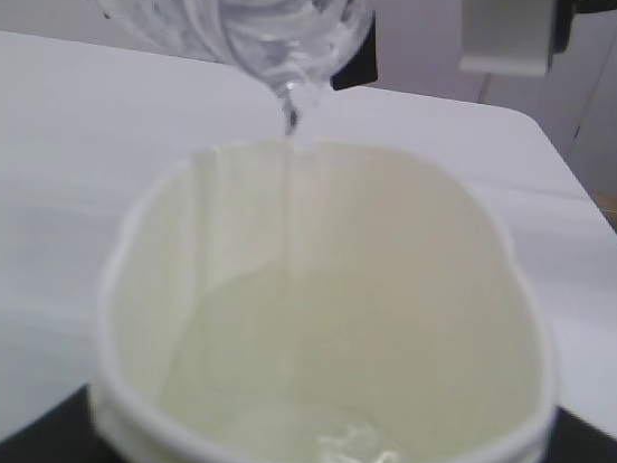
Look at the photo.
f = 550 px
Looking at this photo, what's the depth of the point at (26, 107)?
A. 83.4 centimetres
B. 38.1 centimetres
B. 38.1 centimetres

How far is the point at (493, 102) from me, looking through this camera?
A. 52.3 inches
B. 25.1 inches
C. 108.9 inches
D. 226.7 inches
A. 52.3 inches

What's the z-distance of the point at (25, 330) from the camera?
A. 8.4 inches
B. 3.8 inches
A. 8.4 inches

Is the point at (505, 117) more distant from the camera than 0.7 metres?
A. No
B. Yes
A. No

